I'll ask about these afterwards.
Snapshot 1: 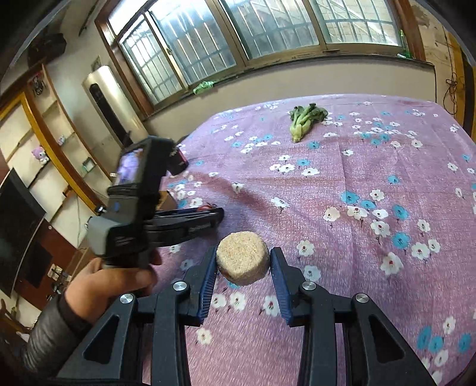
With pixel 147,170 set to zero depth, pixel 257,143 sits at 26.2 centimetres.
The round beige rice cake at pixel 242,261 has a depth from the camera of 10.4 centimetres.
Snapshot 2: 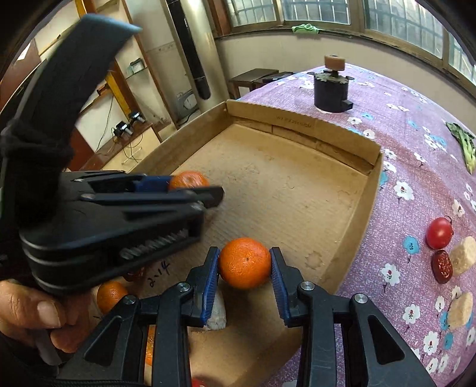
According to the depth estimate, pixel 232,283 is 10.3 centimetres from the camera.
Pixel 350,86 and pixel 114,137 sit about 189.5 centimetres from each other.
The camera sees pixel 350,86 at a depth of 29.1 centimetres.
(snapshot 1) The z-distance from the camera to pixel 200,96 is 136.0 centimetres.
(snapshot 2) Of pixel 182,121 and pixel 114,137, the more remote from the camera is pixel 182,121.
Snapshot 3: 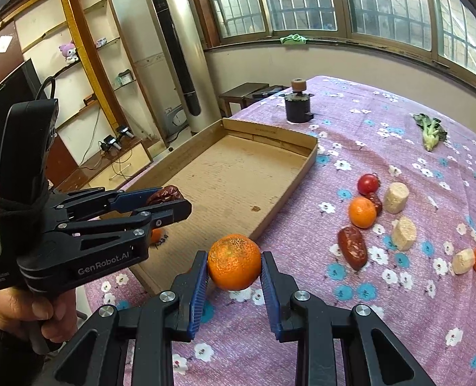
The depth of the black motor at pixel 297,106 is 39.9 centimetres.
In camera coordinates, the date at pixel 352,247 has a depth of 18.1 centimetres.
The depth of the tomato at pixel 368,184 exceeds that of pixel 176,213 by 7.0 centimetres.
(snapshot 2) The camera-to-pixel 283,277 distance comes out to 8.5 centimetres.
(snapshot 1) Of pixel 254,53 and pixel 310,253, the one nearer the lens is pixel 310,253.
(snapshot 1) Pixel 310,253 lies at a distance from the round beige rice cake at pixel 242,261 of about 10.8 centimetres.
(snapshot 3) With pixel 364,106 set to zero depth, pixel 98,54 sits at 80.2 centimetres.
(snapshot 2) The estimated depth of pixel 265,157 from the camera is 19.4 centimetres.
